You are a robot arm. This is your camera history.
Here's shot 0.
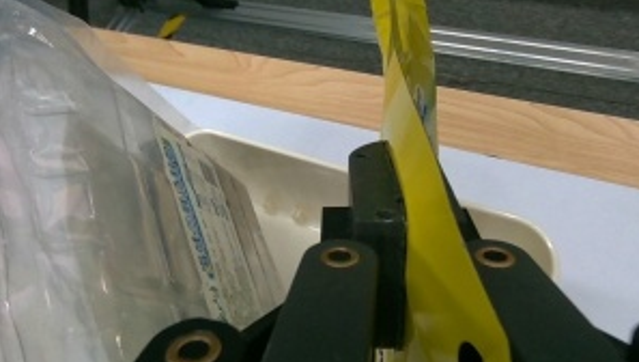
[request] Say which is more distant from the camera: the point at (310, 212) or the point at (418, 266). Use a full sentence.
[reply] Given the point at (310, 212) and the point at (418, 266), the farther one from the lens is the point at (310, 212).
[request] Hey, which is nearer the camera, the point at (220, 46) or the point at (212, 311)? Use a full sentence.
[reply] Comparing the point at (220, 46) with the point at (212, 311), the nearer to the camera is the point at (212, 311).
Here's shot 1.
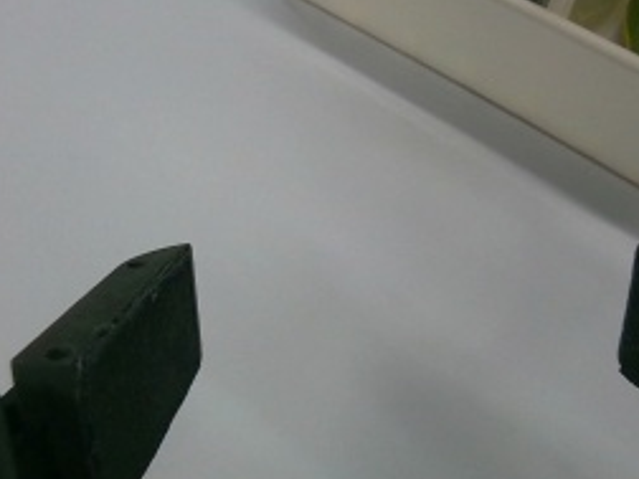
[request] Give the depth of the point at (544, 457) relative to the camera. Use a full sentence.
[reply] The camera sees the point at (544, 457) at a depth of 138 mm.
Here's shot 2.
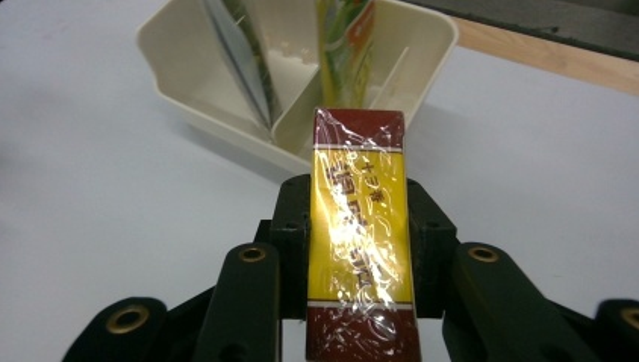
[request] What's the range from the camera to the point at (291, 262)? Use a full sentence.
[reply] From the look of it, the point at (291, 262) is 79 mm from the camera.
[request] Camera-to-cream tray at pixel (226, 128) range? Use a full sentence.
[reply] The camera sees the cream tray at pixel (226, 128) at a depth of 263 mm.
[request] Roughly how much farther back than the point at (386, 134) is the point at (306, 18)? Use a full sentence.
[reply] The additional distance from the camera to the point at (306, 18), beyond the point at (386, 134), is 220 mm.
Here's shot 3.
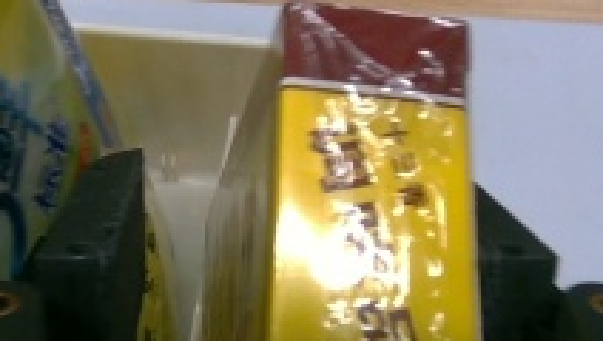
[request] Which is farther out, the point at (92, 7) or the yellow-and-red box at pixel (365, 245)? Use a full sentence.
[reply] Given the point at (92, 7) and the yellow-and-red box at pixel (365, 245), the farther one from the lens is the point at (92, 7).
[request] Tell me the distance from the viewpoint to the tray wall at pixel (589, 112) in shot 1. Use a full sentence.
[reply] From the lens, the tray wall at pixel (589, 112) in shot 1 is about 165 mm away.
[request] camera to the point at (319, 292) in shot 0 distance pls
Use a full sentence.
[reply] The photo places the point at (319, 292) in shot 0 at a depth of 65 mm.
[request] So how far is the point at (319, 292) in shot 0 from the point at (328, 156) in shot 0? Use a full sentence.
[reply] The distance separating the point at (319, 292) in shot 0 and the point at (328, 156) in shot 0 is roughly 318 mm.
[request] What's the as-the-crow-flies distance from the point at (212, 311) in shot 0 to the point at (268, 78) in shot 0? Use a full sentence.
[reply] In the real scene, the point at (212, 311) in shot 0 and the point at (268, 78) in shot 0 are separated by 320 mm, point to point.
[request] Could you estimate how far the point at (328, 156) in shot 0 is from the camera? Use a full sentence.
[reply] The point at (328, 156) in shot 0 appears at a camera distance of 381 mm.
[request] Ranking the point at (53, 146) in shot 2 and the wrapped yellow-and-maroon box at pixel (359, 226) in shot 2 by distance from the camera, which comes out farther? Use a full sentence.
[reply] Checking the point at (53, 146) in shot 2 against the wrapped yellow-and-maroon box at pixel (359, 226) in shot 2, the farther from the camera turns out to be the point at (53, 146) in shot 2.
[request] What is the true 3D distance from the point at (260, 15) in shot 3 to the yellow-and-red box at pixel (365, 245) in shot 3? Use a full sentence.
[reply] Taking depth into account, the point at (260, 15) in shot 3 and the yellow-and-red box at pixel (365, 245) in shot 3 are 245 mm apart.
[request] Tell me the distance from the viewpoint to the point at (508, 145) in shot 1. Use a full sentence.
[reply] The distance between the lens and the point at (508, 145) in shot 1 is 194 mm.
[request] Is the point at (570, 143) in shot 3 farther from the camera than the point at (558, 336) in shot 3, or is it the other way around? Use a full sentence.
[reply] Between the point at (570, 143) in shot 3 and the point at (558, 336) in shot 3, the object deeper in the scene is the point at (570, 143) in shot 3.
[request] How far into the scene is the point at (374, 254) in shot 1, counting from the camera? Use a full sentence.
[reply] The point at (374, 254) in shot 1 is at a depth of 172 mm.
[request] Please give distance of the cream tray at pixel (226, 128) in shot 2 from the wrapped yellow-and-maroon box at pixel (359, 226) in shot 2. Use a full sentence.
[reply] The distance from the cream tray at pixel (226, 128) in shot 2 to the wrapped yellow-and-maroon box at pixel (359, 226) in shot 2 is 205 mm.
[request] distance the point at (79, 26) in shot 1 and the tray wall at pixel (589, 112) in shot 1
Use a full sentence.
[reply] The point at (79, 26) in shot 1 and the tray wall at pixel (589, 112) in shot 1 sit about 198 mm from each other.
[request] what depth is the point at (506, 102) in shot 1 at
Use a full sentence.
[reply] The camera is separated from the point at (506, 102) in shot 1 by 189 mm.
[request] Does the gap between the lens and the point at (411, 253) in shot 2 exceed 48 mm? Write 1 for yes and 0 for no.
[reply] 1
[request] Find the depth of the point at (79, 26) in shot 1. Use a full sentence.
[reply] The distance between the camera and the point at (79, 26) in shot 1 comes out to 231 mm.
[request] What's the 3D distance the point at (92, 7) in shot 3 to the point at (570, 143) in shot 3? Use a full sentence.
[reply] The distance of the point at (92, 7) in shot 3 from the point at (570, 143) in shot 3 is about 229 mm.
